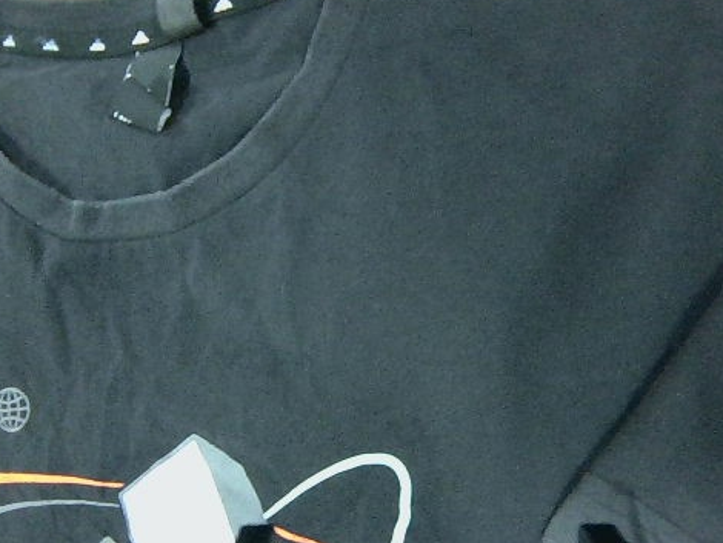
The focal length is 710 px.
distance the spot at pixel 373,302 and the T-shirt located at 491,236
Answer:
4.6 cm
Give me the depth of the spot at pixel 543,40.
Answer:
24.1 cm
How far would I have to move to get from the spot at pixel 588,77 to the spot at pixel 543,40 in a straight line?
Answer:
2.0 cm
